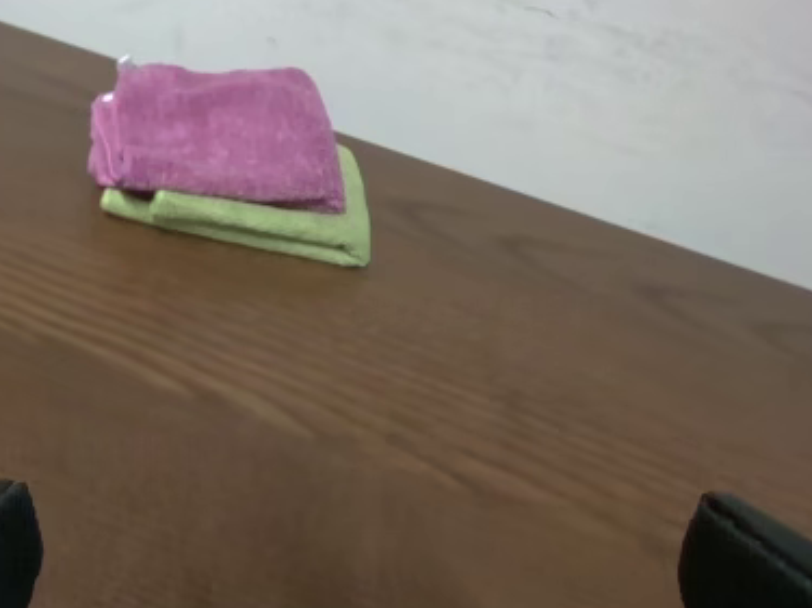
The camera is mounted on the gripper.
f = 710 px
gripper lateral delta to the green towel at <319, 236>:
0.023 metres left.
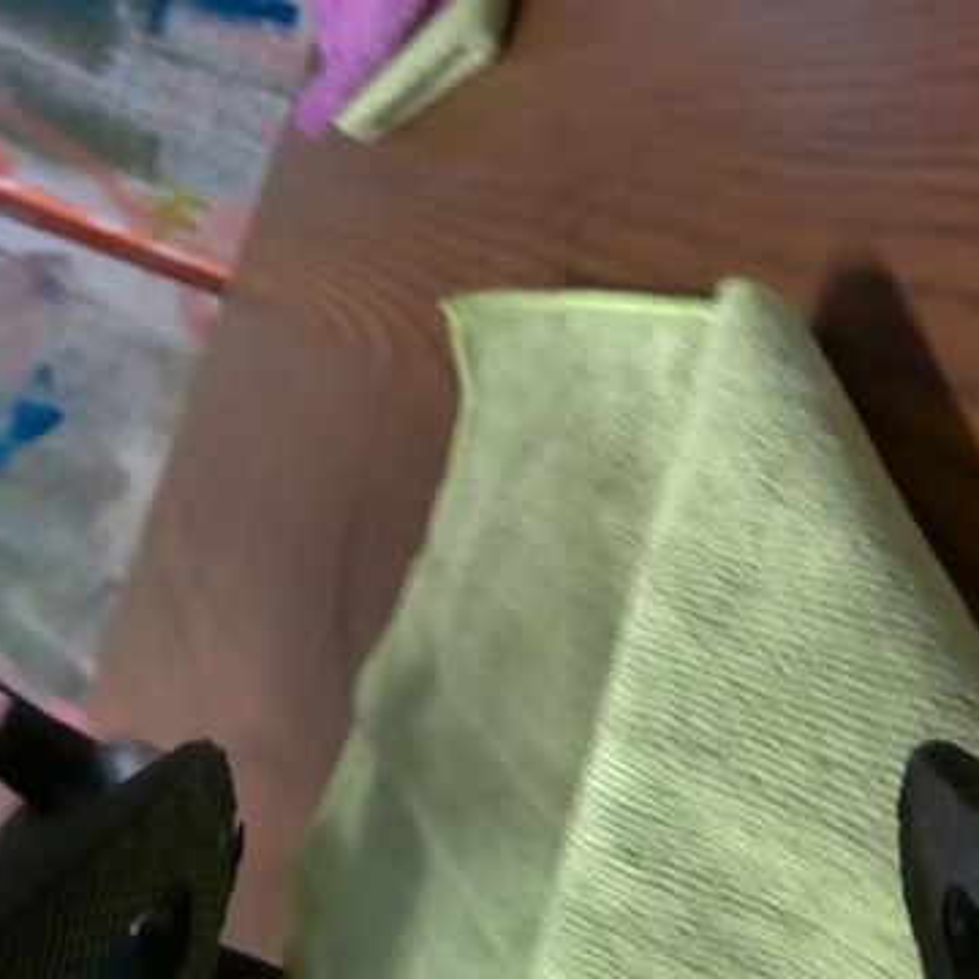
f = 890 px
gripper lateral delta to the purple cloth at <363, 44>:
0.102 metres left.
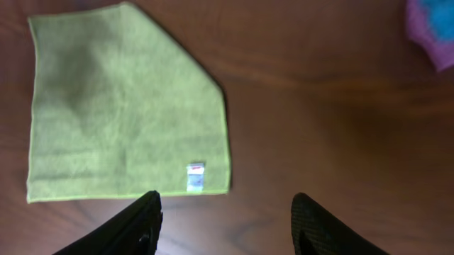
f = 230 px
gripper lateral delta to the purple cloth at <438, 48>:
0.281 metres right.
